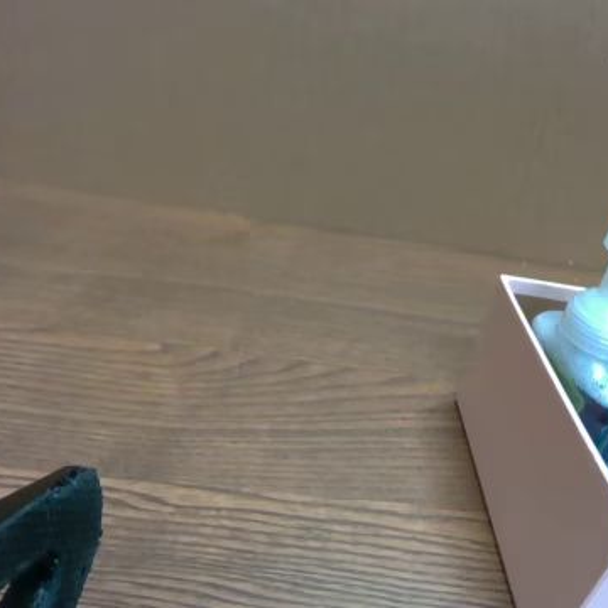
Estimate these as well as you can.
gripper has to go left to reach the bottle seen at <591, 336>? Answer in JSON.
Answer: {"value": false}
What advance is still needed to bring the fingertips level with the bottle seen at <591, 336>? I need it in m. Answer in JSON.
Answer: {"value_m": 0.167}
